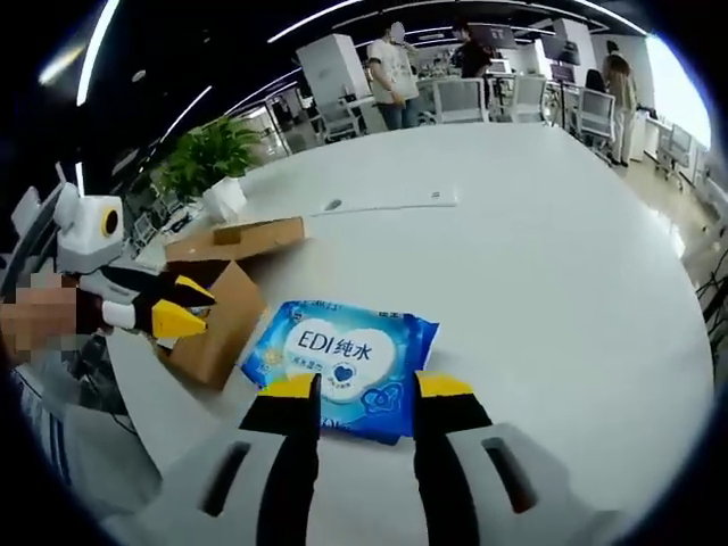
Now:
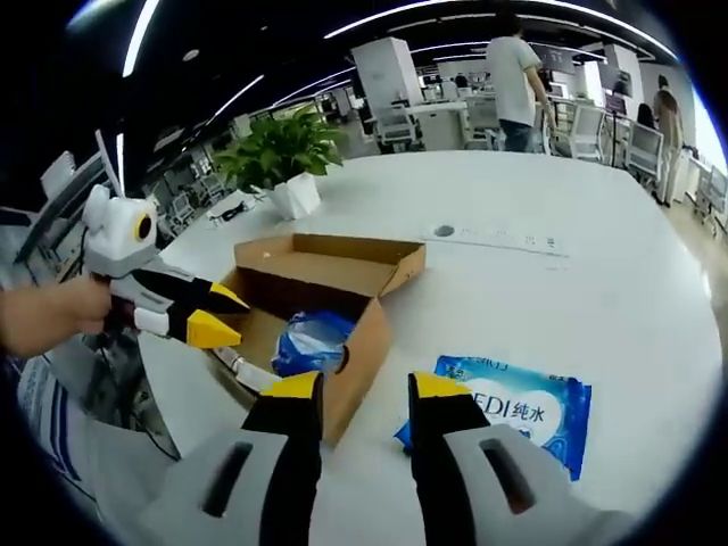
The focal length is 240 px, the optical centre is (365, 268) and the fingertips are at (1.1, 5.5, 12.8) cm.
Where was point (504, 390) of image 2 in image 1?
[332, 328]
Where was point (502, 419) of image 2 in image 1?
[324, 355]
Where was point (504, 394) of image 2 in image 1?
[330, 331]
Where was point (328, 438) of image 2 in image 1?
[206, 381]
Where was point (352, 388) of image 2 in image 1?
[218, 341]
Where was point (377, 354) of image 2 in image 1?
[244, 311]
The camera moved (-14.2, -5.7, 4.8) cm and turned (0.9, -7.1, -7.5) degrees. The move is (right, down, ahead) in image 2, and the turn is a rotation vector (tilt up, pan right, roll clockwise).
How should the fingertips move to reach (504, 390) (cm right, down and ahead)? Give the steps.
Same point in image 1: (332, 328)
Lens distortion: too large to triangulate
Depth by eye ≈ 17.5 cm
Right of the camera ≈ 13.0 cm
Down from the camera ≈ 11.5 cm
From the fingertips = (right, down, depth) − fingertips = (13.0, 11.5, 17.5) − (1.1, 5.5, 12.8) = (11.9, 6.0, 4.7) cm
If I closed now, would that point be between the fingertips? no
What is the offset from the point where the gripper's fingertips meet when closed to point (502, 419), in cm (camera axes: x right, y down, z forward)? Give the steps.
Same point in image 1: (324, 355)
Lens distortion: too large to triangulate
Depth by eye ≈ 15.5 cm
Right of the camera ≈ 12.1 cm
Down from the camera ≈ 13.4 cm
From the fingertips = (right, down, depth) − fingertips = (12.1, 13.4, 15.5) − (1.1, 5.5, 12.8) = (11.0, 7.9, 2.7) cm
If I closed now, would that point be between the fingertips? no
